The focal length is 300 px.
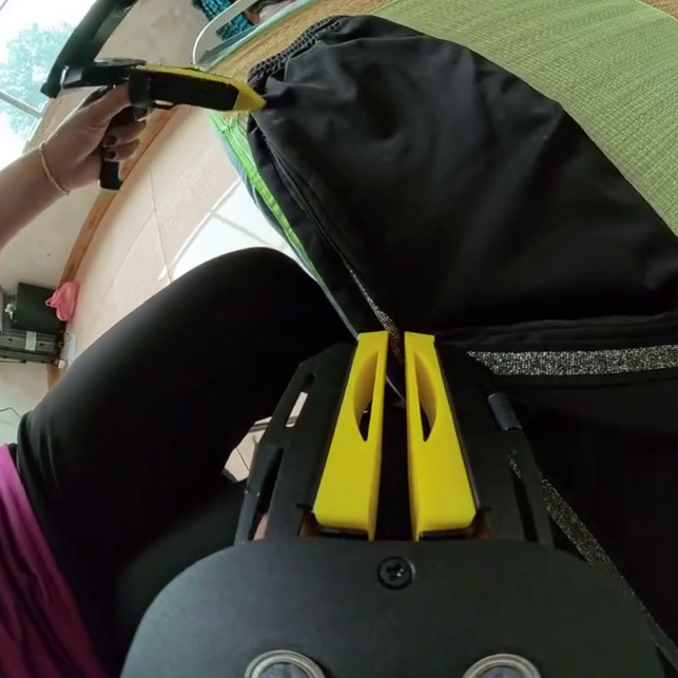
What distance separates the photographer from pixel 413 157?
202mm

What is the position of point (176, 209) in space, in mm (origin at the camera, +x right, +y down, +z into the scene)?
(-916, -694, 1444)

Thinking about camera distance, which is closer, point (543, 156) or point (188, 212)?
point (543, 156)

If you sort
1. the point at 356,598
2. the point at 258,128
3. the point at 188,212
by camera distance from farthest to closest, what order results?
the point at 188,212 → the point at 258,128 → the point at 356,598

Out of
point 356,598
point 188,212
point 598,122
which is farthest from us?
point 188,212

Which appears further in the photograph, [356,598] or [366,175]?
[366,175]

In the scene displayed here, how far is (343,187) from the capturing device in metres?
0.221

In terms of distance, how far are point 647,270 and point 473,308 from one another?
0.123m

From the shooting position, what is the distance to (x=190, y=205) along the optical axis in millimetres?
1389

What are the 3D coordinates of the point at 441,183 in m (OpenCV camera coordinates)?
(0.070, -0.114, 0.190)

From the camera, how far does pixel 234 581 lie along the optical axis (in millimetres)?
44

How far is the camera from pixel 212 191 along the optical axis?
132.2 cm

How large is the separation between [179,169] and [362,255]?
6.253 ft

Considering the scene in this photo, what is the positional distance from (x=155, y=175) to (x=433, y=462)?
2.351 meters

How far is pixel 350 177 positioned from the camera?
220mm

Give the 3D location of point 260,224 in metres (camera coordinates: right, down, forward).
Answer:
(-0.328, -0.459, 1.150)

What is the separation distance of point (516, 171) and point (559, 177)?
0.031 meters

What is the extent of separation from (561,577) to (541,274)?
0.552 ft

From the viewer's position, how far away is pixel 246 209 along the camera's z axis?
119.9 centimetres

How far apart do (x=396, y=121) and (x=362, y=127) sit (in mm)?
32

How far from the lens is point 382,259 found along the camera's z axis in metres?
0.201

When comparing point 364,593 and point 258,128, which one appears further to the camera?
point 258,128

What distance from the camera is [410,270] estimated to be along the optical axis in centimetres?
19.2
